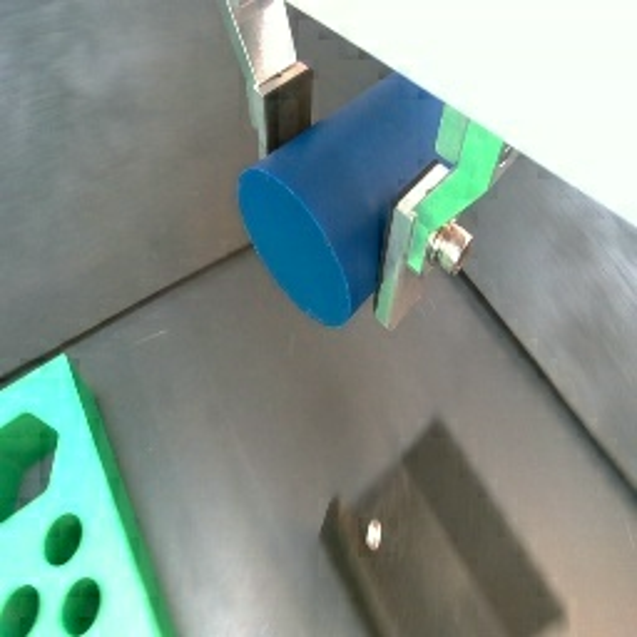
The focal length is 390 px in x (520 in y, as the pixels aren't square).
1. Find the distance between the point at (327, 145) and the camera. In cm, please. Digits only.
13.0
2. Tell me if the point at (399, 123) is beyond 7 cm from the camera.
yep
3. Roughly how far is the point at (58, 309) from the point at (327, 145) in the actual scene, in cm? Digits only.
28.9
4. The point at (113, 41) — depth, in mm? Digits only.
308
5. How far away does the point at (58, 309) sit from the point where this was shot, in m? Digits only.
0.320
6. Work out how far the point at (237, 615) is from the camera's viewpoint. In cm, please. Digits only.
25.8
